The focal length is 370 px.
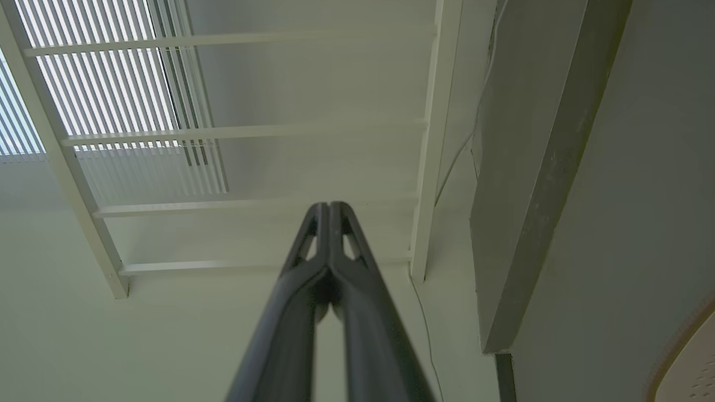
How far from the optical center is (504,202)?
2.861 ft

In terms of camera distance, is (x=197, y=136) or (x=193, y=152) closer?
(x=197, y=136)

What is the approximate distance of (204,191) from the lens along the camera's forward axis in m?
1.050

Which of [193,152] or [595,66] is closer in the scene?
[595,66]

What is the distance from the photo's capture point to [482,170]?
976 millimetres

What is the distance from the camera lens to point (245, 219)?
104.1 centimetres

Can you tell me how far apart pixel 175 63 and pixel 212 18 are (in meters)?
0.164

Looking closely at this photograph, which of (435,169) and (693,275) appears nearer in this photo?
(693,275)

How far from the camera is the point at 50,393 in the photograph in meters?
0.912

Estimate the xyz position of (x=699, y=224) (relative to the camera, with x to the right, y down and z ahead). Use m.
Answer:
(0.442, 0.030, 0.502)

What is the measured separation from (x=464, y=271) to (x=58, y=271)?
4.005ft

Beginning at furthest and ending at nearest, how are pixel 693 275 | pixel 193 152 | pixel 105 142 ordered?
pixel 193 152 → pixel 105 142 → pixel 693 275

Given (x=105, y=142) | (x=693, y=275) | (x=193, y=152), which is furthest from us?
(x=193, y=152)

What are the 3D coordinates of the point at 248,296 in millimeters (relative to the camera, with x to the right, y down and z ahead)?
(-310, 272, 1013)

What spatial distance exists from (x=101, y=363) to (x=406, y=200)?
949 mm

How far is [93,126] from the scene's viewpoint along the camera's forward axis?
814 millimetres

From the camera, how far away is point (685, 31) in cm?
48.8

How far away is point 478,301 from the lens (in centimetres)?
105.8

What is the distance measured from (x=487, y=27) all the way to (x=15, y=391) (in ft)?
5.235

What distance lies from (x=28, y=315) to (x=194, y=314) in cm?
51.8

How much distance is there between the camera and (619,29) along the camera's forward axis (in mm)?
582

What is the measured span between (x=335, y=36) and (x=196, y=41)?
27.3cm

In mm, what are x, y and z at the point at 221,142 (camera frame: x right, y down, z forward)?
(-388, -168, 993)
